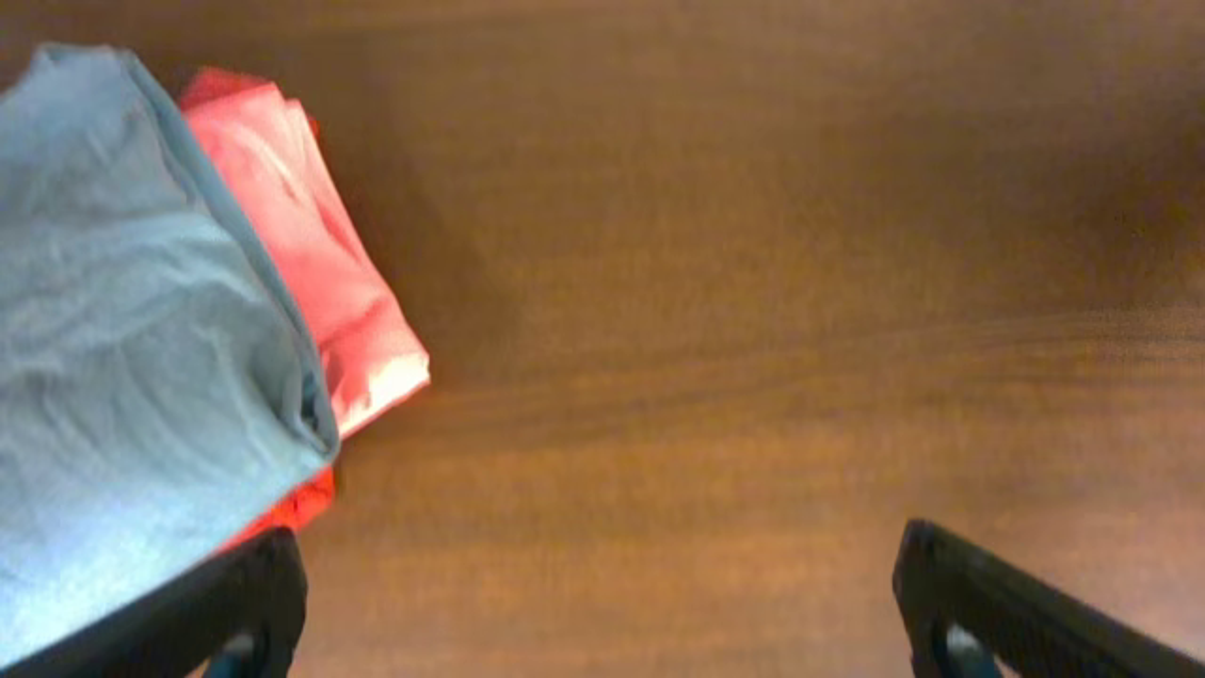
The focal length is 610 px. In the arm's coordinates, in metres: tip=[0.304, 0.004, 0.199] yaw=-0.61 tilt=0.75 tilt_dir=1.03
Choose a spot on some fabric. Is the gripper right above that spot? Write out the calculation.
Fabric: at (253, 129)
Going straight down, the gripper lands at: (627, 535)
Offset right in the picture ≈ -0.180 m
Offset up in the picture ≈ 0.186 m
Picture right, in the arm's axes = (cos(yaw), sin(yaw)) = (cos(-0.61), sin(-0.61)) = (0.820, -0.573)
Picture up, in the arm's axes = (-sin(yaw), cos(yaw)) = (0.573, 0.820)
Move = offset right × picture right + offset up × picture up = -0.180 × (0.820, -0.573) + 0.186 × (0.573, 0.820) = (-0.041, 0.256) m
Target = tip + move = (0.304, 0.004) + (-0.041, 0.256) = (0.263, 0.260) m
Distance to move = √((-0.041)² + 0.256²) = 0.259 m
Lined up (within 0.02 m)? 0.259 ≥ 0.02, so no
